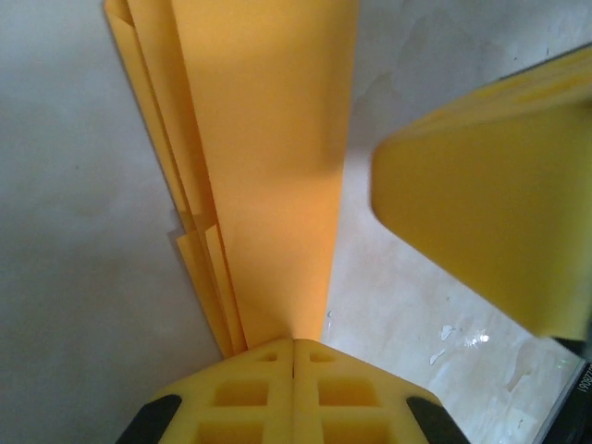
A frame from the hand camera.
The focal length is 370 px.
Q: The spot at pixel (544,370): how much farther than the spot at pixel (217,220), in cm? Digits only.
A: 15.2
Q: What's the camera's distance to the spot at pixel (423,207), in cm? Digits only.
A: 6.2
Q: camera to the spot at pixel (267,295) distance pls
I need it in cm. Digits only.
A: 8.5
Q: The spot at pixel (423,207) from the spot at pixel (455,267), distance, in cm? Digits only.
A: 1.1
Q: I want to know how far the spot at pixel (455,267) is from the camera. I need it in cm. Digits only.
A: 5.9
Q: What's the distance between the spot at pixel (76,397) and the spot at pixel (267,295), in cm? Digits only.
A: 4.2
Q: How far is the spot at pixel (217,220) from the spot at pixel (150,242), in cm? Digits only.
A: 1.4
